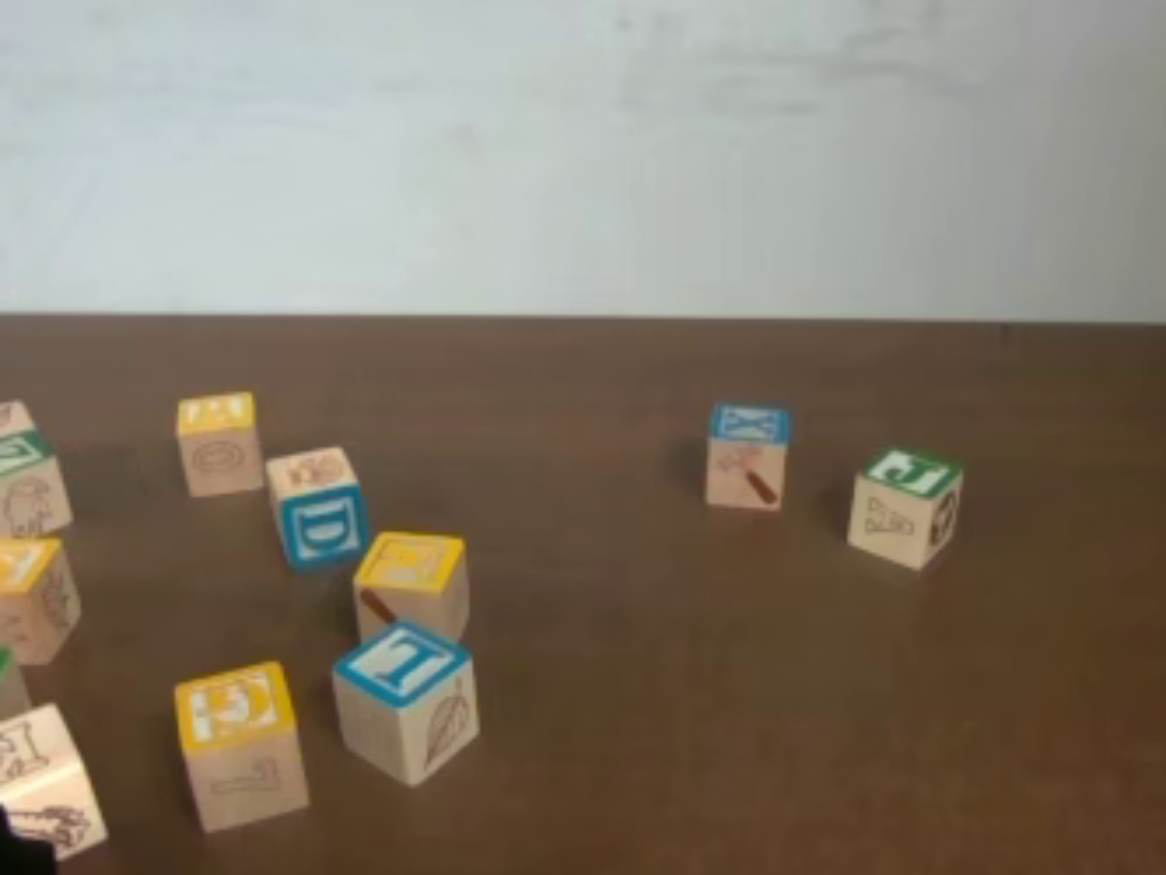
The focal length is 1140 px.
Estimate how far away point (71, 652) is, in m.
0.389
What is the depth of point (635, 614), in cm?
40.3
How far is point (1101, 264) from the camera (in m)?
0.610
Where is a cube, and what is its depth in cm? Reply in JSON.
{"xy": [239, 719], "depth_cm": 31.4}
